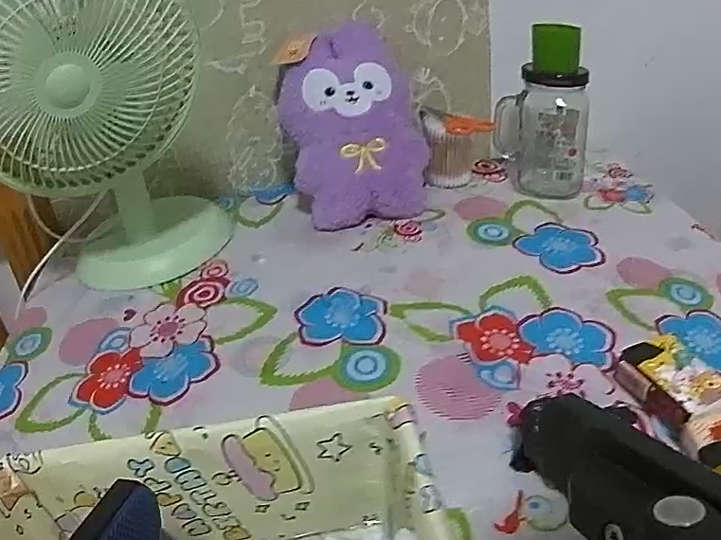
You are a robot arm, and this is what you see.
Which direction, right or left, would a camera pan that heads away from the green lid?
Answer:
left
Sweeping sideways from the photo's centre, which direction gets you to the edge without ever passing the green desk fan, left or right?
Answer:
right
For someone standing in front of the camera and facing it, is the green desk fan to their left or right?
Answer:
right
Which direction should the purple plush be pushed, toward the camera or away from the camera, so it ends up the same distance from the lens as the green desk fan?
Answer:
toward the camera
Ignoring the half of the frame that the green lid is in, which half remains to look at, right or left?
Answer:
left
